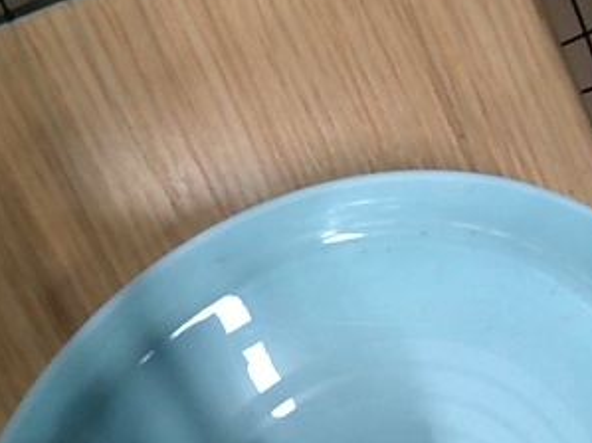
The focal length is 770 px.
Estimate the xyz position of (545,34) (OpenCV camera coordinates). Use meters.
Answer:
(0.060, -0.045, 0.182)

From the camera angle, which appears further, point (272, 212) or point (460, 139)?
point (460, 139)

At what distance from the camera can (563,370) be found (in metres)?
0.177

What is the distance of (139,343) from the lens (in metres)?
0.149

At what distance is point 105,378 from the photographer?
5.81 inches

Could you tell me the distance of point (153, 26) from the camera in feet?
0.534

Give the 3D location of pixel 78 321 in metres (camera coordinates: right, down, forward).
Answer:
(-0.044, 0.020, 0.158)

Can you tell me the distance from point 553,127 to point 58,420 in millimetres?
128

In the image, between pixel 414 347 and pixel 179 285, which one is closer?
pixel 179 285

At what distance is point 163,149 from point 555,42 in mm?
96

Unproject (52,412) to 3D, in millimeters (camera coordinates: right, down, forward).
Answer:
(-44, 35, 141)

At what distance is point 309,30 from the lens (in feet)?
0.558

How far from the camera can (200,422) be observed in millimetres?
160

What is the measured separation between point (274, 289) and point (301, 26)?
0.058 meters

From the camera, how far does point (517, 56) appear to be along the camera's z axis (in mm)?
181

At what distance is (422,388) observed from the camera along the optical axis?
0.173m

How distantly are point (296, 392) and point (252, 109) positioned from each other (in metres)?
0.062

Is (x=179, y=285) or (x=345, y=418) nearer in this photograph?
(x=179, y=285)

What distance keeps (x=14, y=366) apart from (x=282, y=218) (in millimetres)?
61

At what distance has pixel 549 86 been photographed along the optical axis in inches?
7.17

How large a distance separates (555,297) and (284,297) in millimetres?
63
